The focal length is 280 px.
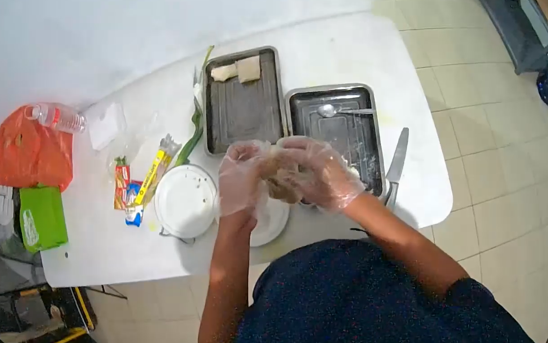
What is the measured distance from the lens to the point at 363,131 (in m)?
0.774

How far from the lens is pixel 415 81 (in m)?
0.737

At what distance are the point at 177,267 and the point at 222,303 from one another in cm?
50.9

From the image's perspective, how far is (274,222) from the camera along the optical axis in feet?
2.444

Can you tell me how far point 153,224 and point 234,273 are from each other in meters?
0.567

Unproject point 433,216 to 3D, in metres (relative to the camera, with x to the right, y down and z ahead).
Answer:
(0.458, 0.121, 0.693)

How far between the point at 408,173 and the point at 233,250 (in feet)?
1.833

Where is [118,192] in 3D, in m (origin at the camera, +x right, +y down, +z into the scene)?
(-0.581, 0.064, 0.910)

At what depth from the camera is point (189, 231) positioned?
824 mm

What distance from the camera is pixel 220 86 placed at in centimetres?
87.9

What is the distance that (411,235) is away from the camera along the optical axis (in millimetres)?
396

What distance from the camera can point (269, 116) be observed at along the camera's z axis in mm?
835

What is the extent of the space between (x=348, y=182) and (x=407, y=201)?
1.278ft

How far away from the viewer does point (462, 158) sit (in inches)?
52.72

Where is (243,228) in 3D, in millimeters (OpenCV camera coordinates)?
(-47, 88, 420)

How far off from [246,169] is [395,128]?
1.738 feet

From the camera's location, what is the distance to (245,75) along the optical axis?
2.817 ft
